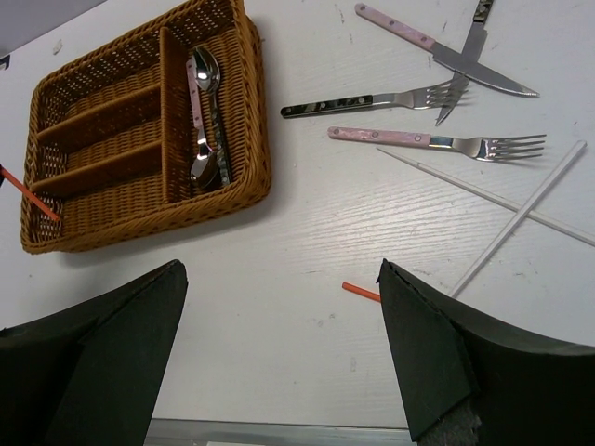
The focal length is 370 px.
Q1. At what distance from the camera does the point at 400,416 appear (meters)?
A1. It's roughly 0.341 metres from the lens.

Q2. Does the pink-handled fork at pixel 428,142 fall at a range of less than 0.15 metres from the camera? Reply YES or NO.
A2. NO

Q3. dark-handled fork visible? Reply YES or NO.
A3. YES

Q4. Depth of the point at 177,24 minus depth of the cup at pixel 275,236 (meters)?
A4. I can't tell, because I don't see any cup.

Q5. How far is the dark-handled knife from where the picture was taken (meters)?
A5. Roughly 0.378 metres.

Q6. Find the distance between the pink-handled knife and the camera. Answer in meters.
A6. Roughly 0.390 metres.

